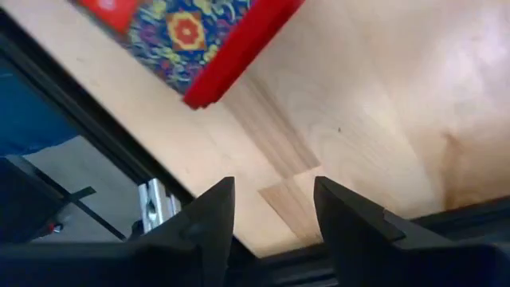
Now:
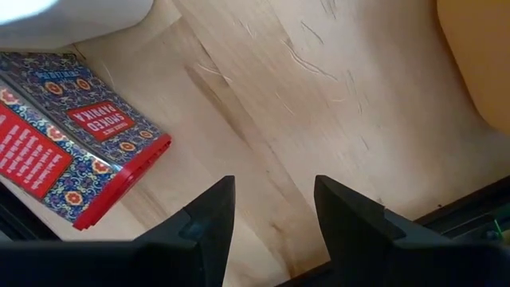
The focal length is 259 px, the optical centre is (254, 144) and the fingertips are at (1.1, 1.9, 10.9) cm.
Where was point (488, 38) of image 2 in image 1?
out of view
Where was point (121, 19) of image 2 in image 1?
out of view
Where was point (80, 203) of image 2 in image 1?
[197, 47]
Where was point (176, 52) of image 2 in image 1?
out of view
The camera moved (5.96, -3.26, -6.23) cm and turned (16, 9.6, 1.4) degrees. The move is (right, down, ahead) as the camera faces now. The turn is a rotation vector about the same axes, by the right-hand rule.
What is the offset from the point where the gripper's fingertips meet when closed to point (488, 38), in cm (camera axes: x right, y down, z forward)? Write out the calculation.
Match in image 1: out of view, so can't triangulate
Depth by eye ≈ 11.9 cm
Right of the camera = (x - centre x) · depth / focal length = (488 - 254) · 11.9 / 259 = 10.8 cm
Down from the camera = (y - centre y) · depth / focal length = (38 - 144) · 11.9 / 259 = -4.9 cm
From the fingertips = (right, down, depth) - fingertips = (10.8, -4.9, 11.9) - (1.1, 1.9, 10.9) = (9.7, -6.8, 1.0) cm
Would closing now pinch that exact spot? no
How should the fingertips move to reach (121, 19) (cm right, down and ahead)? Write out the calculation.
Match in image 1: out of view, so can't triangulate
Depth by eye ≈ 13.9 cm
Right of the camera = (x - centre x) · depth / focal length = (121 - 254) · 13.9 / 259 = -7.1 cm
Down from the camera = (y - centre y) · depth / focal length = (19 - 144) · 13.9 / 259 = -6.7 cm
From the fingertips = (right, down, depth) - fingertips = (-7.1, -6.7, 13.9) - (1.1, 1.9, 10.9) = (-8.2, -8.6, 3.0) cm
Would closing now pinch that exact spot? no
